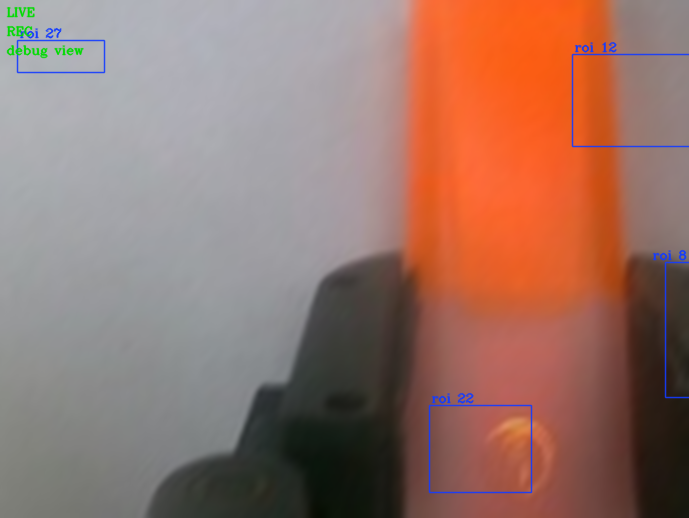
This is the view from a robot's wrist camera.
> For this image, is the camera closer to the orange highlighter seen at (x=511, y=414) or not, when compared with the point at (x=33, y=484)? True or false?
true
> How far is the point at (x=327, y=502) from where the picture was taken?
71 millimeters
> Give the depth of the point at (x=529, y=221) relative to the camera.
84 millimeters
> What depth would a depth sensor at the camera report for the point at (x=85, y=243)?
118 millimeters
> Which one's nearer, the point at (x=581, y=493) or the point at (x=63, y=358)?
the point at (x=581, y=493)
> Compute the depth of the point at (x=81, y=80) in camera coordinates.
124 millimeters
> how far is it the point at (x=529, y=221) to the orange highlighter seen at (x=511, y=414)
17 millimeters
